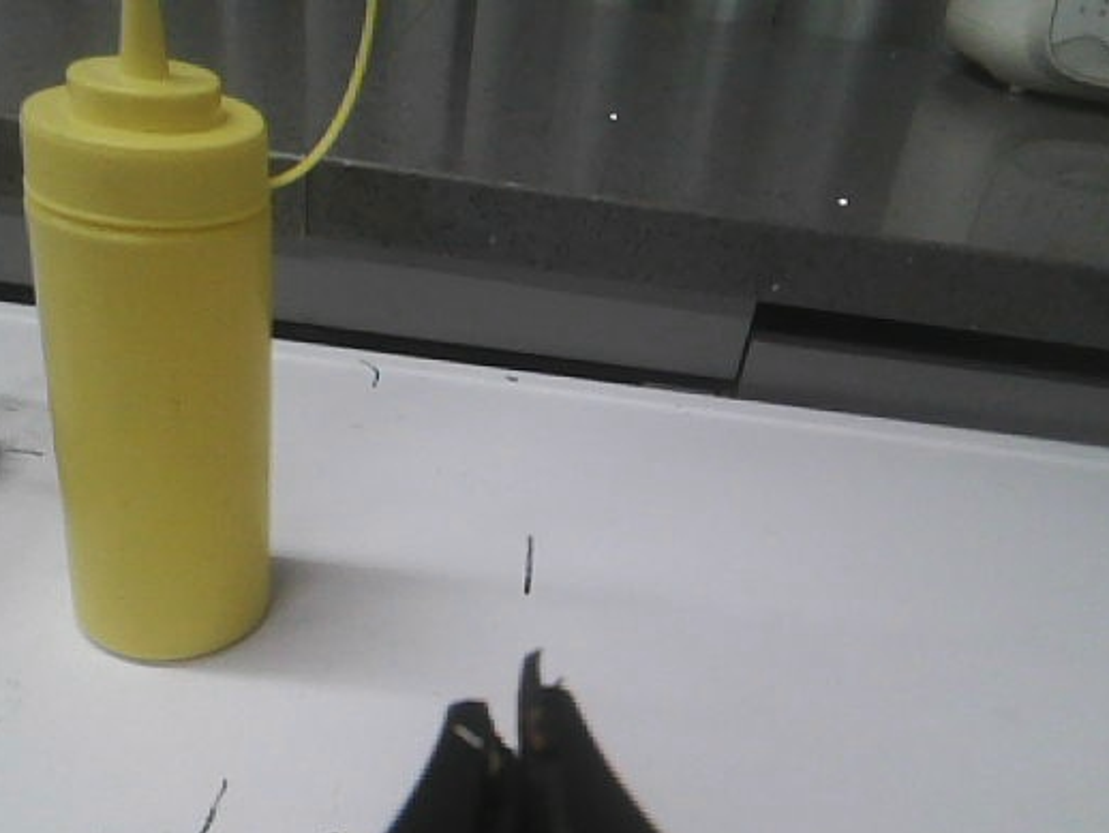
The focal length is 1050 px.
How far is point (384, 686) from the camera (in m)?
0.341
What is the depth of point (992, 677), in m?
0.382
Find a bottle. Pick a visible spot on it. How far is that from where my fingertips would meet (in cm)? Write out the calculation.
Where the fingertips would meet: pixel (522, 778), depth ≈ 11.7 cm
Bottle: pixel (146, 165), depth ≈ 25.5 cm
Ahead = object depth - fingertip depth = 25.5 - 11.7 = 13.8 cm
Right of the fingertips ≈ -8.7 cm
Down from the fingertips ≈ -11.0 cm
Total distance = √(ahead² + right² + down²) = √(13.8² + (-8.7)² + (-11.0)²) = 19.7 cm
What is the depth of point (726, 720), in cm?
34.7
